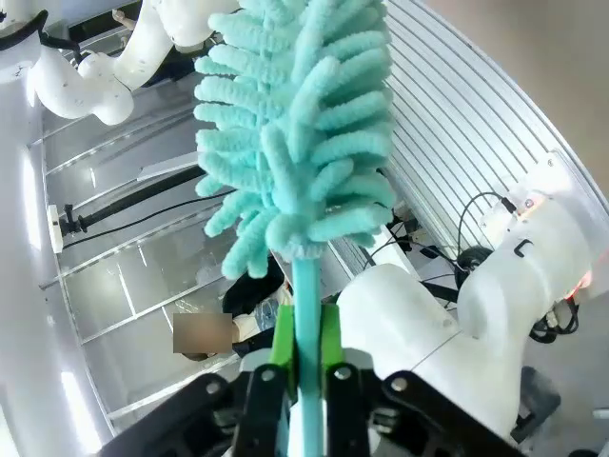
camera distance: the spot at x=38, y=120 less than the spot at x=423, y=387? No.
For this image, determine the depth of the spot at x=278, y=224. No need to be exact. 10 cm.
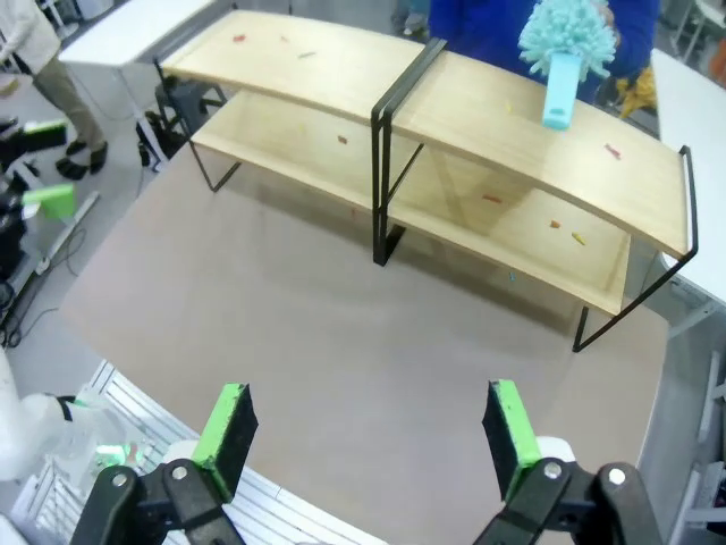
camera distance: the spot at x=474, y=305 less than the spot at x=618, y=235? No.
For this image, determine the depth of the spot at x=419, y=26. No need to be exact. 267 cm.
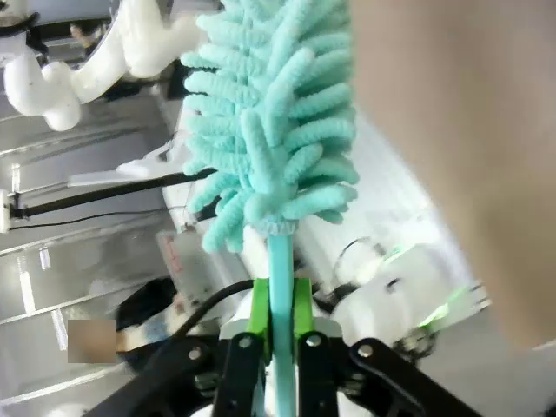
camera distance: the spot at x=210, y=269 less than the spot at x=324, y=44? No.
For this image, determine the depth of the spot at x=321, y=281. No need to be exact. 85 cm.
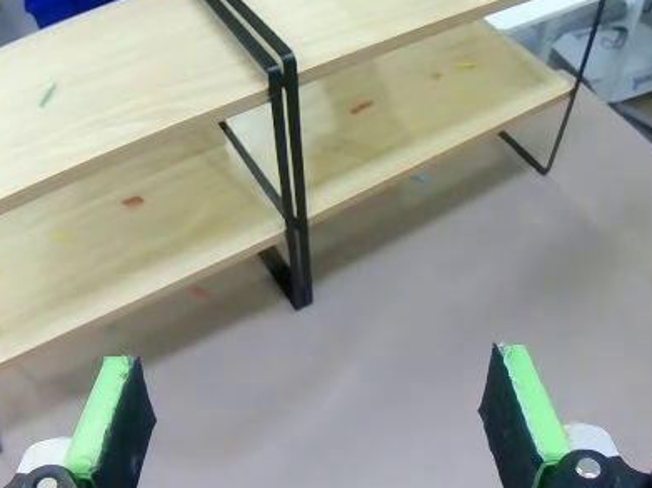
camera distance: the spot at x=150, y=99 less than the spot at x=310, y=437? Yes.
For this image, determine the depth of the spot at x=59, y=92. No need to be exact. 44 cm.
